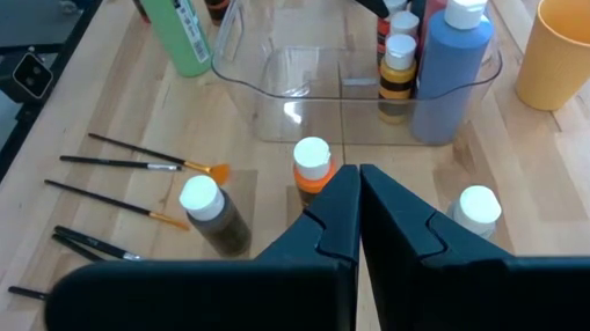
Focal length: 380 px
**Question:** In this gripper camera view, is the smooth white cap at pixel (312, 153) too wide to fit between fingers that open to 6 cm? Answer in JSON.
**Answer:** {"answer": false}

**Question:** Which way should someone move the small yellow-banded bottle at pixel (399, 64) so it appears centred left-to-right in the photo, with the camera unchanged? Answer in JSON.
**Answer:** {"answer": "left"}

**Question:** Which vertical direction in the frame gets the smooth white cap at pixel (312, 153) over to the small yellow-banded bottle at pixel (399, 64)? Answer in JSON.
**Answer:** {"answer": "up"}

